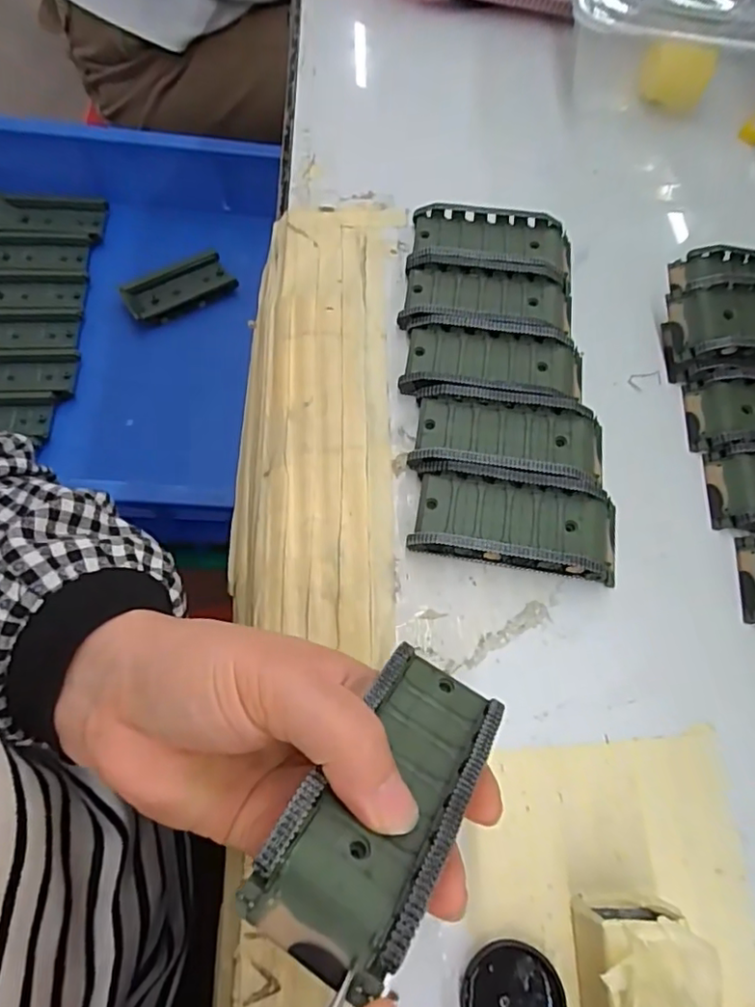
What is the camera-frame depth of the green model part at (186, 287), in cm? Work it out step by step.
Opposite edges: (127, 310), (225, 269)
Physical size across the line of sight ≈ 9.8 cm
Size in the image = √((225 − 127)² + (310 − 269)²) = 106 px
Focal length ≈ 590 px
Depth = focal length × physical size ÷ size in the image = 590 × 9.8 ÷ 106 = 54.5 cm
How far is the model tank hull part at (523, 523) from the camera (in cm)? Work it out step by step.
Opposite edges: (418, 508), (613, 544)
Physical size across the line of sight ≈ 9.4 cm
Size in the image = √((613 − 418)² + (544 − 508)²) = 198 px
Depth = focal length × physical size ÷ size in the image = 590 × 9.4 ÷ 198 = 28.0 cm
